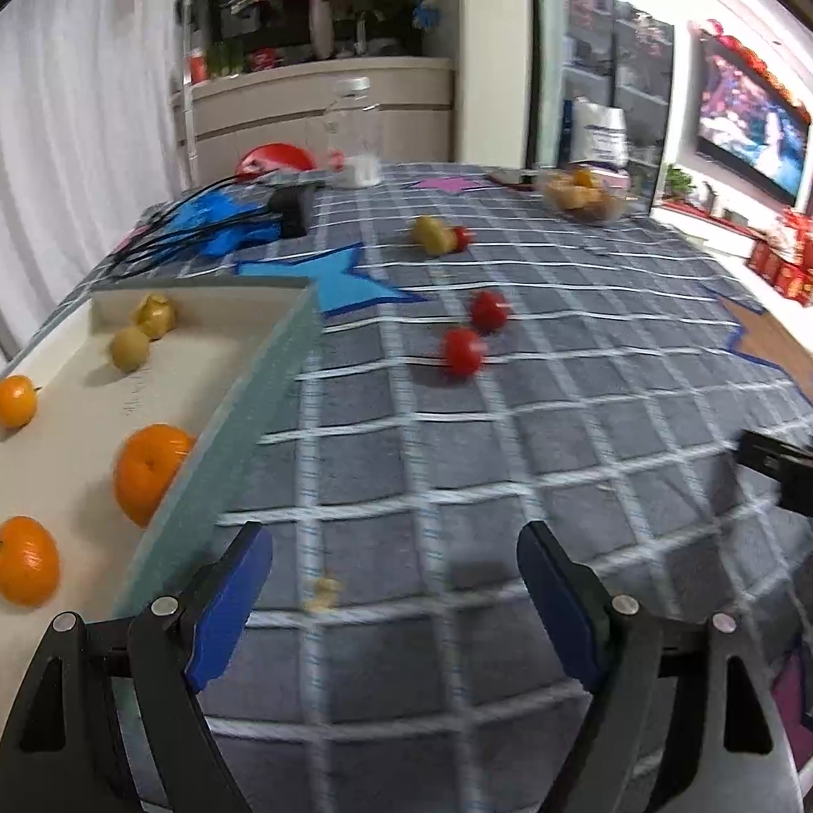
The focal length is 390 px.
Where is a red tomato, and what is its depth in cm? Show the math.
Pixel: (463, 351)
Opposite edges: (441, 352), (484, 352)
Apparent size = 484 − 441 = 43 px
Actual size ≈ 2.1 cm
Depth = focal length × actual size ÷ apparent size = 390 × 2.1 ÷ 43 = 19.0 cm
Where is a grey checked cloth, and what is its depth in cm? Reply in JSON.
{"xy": [425, 695], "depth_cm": 9.4}
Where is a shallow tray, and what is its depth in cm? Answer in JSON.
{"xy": [216, 376], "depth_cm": 18.6}
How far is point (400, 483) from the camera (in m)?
0.146
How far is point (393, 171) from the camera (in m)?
0.507
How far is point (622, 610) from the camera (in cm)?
6.5
